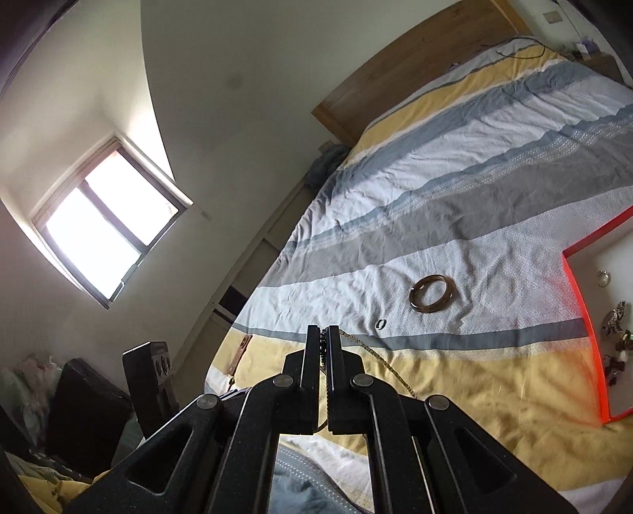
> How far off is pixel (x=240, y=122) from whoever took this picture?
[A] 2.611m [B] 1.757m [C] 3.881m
[B] 1.757m
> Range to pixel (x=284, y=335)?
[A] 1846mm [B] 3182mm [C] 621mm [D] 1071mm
[C] 621mm
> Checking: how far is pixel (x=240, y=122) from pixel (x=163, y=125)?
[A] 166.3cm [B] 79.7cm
[B] 79.7cm
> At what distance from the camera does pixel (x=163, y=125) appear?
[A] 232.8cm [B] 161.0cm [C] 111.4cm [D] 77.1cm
[C] 111.4cm
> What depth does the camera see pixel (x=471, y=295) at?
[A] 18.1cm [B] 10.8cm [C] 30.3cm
[C] 30.3cm
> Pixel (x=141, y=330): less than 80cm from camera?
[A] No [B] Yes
[A] No
